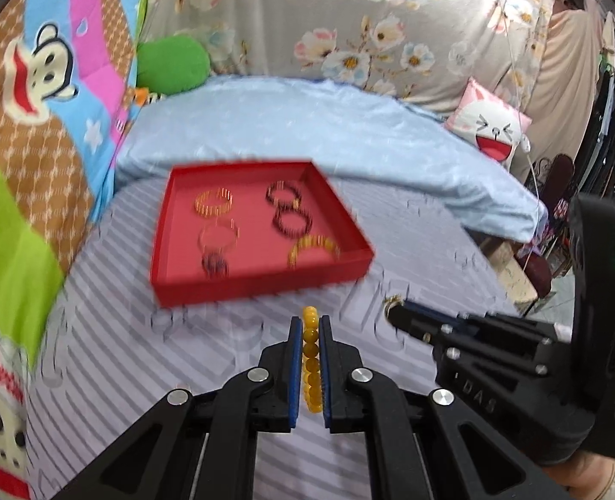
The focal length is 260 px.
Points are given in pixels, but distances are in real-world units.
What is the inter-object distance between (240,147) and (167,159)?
14.5 cm

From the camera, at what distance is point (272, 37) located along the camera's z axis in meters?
0.83

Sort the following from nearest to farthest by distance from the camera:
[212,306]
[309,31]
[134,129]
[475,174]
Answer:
[212,306] < [134,129] < [475,174] < [309,31]

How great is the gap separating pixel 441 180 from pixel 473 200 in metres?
0.12

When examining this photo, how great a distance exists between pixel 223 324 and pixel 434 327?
0.20 m

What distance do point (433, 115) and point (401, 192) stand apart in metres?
0.89

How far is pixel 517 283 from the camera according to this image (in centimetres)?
76.1

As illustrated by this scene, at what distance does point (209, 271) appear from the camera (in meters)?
0.29

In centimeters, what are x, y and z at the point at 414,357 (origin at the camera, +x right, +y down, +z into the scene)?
(11.7, 11.7, 25.4)

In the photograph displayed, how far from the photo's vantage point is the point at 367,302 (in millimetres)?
300

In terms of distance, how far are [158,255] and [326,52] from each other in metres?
1.12

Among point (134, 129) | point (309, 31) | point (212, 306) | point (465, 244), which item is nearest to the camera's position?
point (212, 306)

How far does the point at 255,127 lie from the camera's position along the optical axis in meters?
0.56

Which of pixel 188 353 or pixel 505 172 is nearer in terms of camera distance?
pixel 188 353

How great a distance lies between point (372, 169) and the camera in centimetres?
50.6

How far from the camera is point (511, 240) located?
1.941 feet

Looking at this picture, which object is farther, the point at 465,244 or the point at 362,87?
the point at 362,87

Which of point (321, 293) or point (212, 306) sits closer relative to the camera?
point (212, 306)

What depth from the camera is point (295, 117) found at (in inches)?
25.81

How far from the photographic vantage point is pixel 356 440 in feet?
0.61

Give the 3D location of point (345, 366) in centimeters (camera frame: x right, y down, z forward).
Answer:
(1.3, 3.9, 8.2)

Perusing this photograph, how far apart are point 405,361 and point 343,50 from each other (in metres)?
1.20

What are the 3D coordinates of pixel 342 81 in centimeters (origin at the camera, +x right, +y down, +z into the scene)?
(16.2, -79.4, 104.8)
